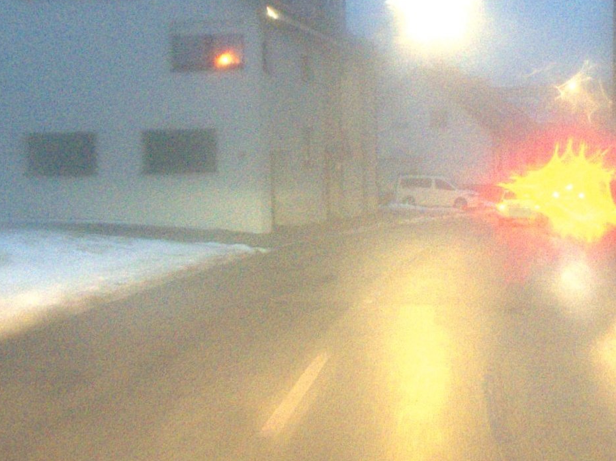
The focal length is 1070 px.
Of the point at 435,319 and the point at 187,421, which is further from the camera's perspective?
the point at 435,319

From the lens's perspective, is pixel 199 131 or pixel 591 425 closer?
pixel 591 425

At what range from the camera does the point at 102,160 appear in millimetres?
29587

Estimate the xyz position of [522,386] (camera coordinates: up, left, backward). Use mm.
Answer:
(-1110, -1592, -7888)

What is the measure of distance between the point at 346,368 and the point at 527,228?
29478 mm

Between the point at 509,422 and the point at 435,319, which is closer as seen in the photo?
the point at 509,422

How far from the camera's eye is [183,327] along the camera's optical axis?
1112 cm

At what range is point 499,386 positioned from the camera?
7.84 metres

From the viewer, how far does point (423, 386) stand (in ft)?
25.6

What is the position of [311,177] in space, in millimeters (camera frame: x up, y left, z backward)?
(1605, -107, -34016)

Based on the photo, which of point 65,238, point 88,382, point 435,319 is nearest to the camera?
point 88,382

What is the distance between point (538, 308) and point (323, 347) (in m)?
4.50

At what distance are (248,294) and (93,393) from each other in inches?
255

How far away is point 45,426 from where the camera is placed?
21.8ft

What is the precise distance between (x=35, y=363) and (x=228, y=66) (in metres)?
20.5

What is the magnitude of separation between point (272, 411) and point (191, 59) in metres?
26.2

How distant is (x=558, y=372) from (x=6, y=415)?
4086 millimetres

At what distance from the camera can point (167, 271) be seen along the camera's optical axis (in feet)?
53.0

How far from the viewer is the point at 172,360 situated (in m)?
8.96

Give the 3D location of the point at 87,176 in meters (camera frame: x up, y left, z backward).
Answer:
(1.43, 5.93, -29.73)

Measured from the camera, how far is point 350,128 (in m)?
40.3

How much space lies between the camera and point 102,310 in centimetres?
1249

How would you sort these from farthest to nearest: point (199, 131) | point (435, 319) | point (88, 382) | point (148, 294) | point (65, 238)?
point (199, 131)
point (65, 238)
point (148, 294)
point (435, 319)
point (88, 382)
